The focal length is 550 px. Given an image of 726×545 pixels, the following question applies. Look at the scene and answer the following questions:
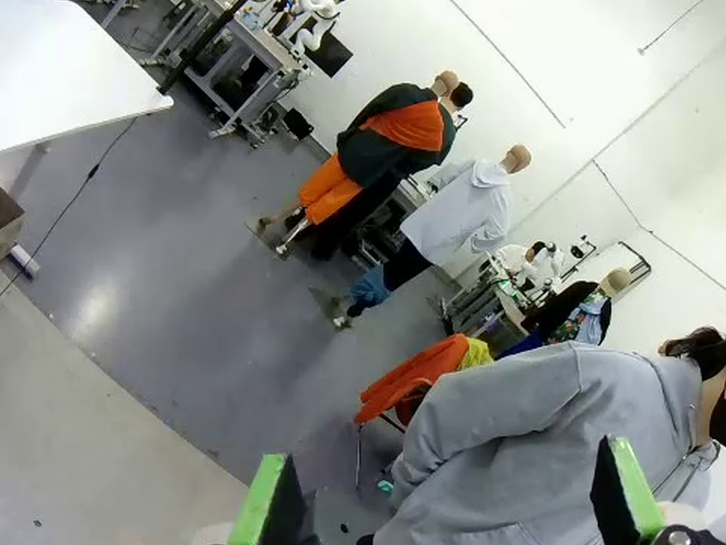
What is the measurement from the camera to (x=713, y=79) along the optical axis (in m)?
5.272

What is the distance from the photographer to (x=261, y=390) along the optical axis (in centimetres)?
255.4

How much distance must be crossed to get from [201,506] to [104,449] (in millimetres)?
396

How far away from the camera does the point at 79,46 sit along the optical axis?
143.9 centimetres

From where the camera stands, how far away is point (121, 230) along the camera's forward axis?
8.450ft

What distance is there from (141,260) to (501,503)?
2212 millimetres

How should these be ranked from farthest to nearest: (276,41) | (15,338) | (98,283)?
1. (276,41)
2. (98,283)
3. (15,338)

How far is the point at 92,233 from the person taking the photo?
2.379 m

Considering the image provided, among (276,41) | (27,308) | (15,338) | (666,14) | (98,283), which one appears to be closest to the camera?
(15,338)

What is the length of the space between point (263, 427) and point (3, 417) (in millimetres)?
1198

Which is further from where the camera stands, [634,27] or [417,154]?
[634,27]

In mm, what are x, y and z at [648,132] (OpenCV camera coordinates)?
(3328, -1695, 5693)

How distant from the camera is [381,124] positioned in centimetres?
347.3

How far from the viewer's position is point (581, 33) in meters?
5.320

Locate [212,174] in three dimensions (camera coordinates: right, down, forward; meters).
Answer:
(-1.090, -0.706, 3.799)

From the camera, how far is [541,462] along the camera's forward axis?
31.04 inches

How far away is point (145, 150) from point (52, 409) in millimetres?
2152

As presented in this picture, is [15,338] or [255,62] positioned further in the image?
[255,62]

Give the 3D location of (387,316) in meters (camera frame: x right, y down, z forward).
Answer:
(0.195, 0.356, 4.445)

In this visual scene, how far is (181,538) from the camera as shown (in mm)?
1598

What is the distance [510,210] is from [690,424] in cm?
264.7

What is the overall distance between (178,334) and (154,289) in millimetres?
272

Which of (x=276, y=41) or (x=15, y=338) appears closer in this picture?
(x=15, y=338)
